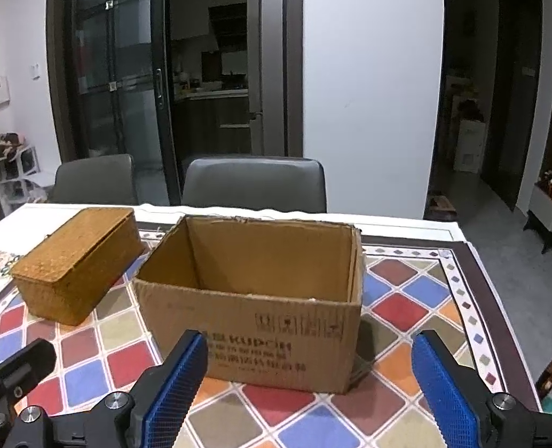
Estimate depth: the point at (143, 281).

31.1 cm from the camera.

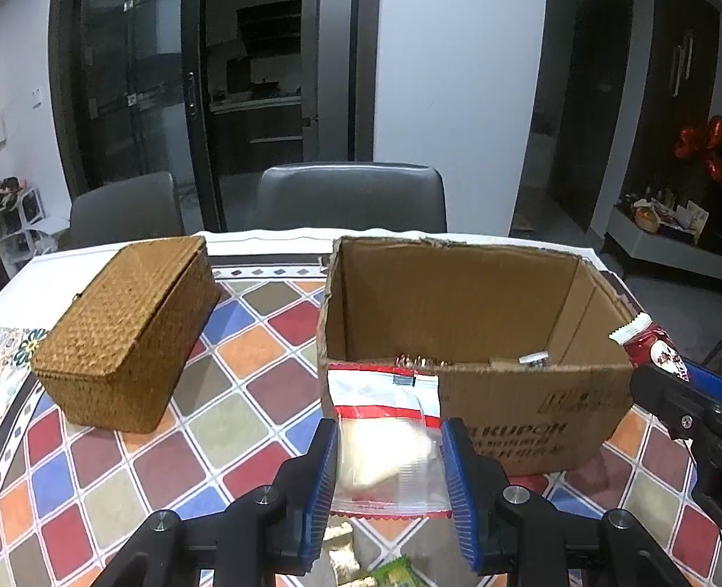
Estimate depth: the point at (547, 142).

290.5 cm from the camera.

